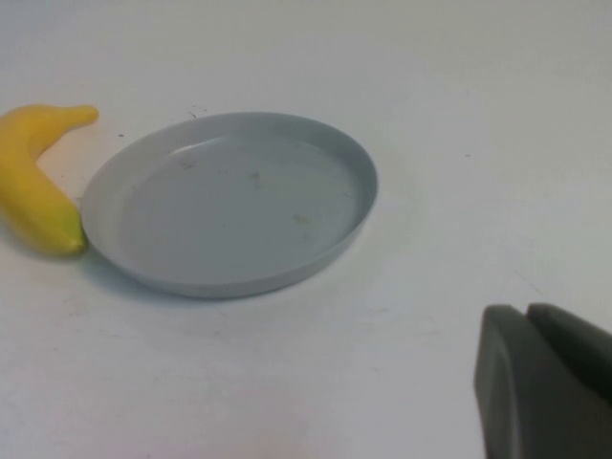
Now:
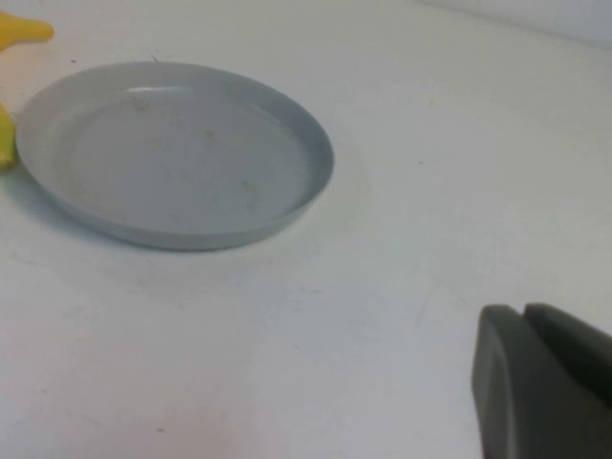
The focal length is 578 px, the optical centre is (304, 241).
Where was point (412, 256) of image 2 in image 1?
[476, 255]
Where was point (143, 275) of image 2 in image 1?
[218, 327]
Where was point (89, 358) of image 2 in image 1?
[182, 416]
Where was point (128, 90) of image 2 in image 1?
[174, 152]
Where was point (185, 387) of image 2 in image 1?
[275, 429]
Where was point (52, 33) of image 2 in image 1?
[96, 115]
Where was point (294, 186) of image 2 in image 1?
[344, 210]
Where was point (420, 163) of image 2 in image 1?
[467, 157]
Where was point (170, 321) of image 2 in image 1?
[250, 367]
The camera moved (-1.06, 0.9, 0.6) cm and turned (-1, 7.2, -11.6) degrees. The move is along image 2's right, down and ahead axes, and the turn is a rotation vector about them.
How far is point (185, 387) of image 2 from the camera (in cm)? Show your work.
Same point in image 1: (275, 429)
Lens distortion: small
Without the rotation = (275, 429) rotated by (1, -7.2, 11.6) degrees = (165, 404)
Shift in x = 165 − 185 = -20 px
Pixels from centre = 165 − 304 = -139 px
Depth = (focal length × move right − pixels from centre × move ahead) / shift = (578 × (-1.06) − (-139) × 0.6) / (-20) = (-612.68 − (-83.4)) / (-20) = -529.28 / (-20) = 26.5 cm
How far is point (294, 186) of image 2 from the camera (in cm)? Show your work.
Same point in image 1: (344, 210)
Lens distortion: small
Without the rotation = (344, 210) rotated by (1, -7.2, 11.6) degrees = (278, 201)
Shift in x = 278 − 294 = -16 px
Pixels from centre = 278 − 304 = -26 px
Depth = (focal length × move right − pixels from centre × move ahead) / shift = (578 × (-1.06) − (-26) × 0.6) / (-16) = (-612.68 − (-15.6)) / (-16) = -597.08 / (-16) = 37.3 cm
